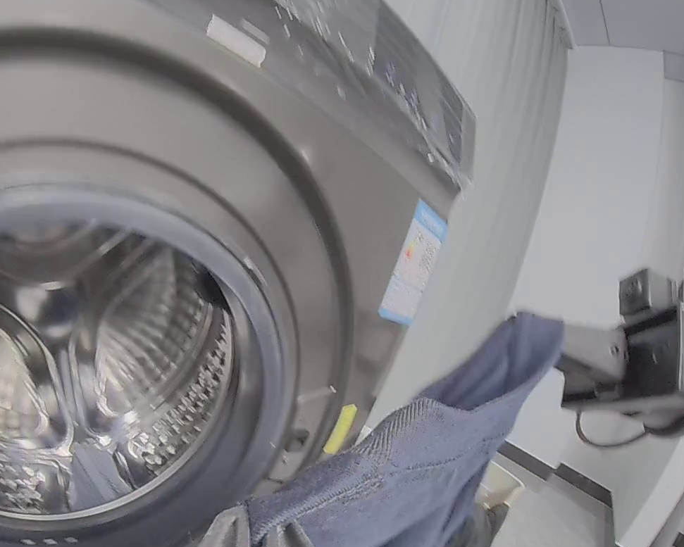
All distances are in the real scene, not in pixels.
<question>How far do you reckon the spot at pixel (564, 199) is from the spot at pixel (558, 214)?</question>
<answer>They're about 108 mm apart.</answer>
<question>is the camera less than 240 mm away from the spot at pixel (465, 143)
(Y/N)</question>
<answer>N.</answer>
<question>Along the viewing direction, how far away is the spot at pixel (64, 236)?</question>
<answer>I'd estimate 355 mm.</answer>
<question>The spot at pixel (564, 199) — depth?</question>
<answer>The camera is 2290 mm from the spot at pixel (564, 199).</answer>
<question>What's the distance to the spot at pixel (53, 172) from the camera position?</question>
<answer>Close to 139 mm.</answer>
<question>What's the z-distance of the spot at pixel (558, 214) from the camera?</question>
<answer>About 2298 mm.</answer>
